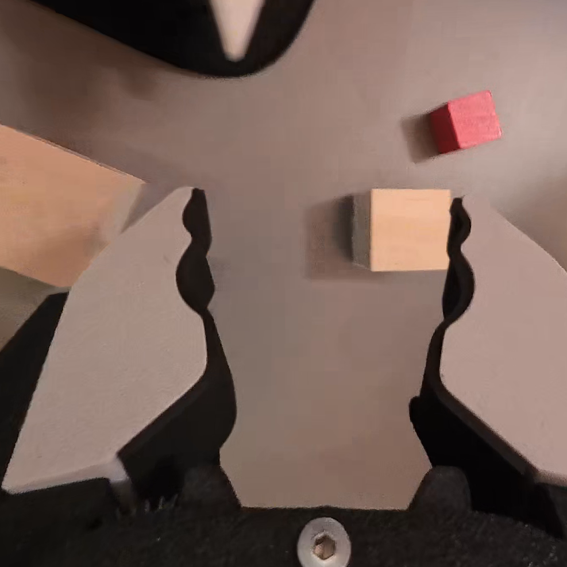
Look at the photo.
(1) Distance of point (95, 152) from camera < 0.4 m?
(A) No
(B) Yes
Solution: B
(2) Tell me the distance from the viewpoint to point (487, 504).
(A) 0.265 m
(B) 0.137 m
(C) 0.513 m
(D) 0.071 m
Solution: D
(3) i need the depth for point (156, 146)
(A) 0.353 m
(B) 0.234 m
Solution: B
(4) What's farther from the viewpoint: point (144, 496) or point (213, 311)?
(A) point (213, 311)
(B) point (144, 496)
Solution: A
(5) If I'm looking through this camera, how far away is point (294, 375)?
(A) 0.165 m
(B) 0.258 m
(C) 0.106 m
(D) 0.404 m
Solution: B
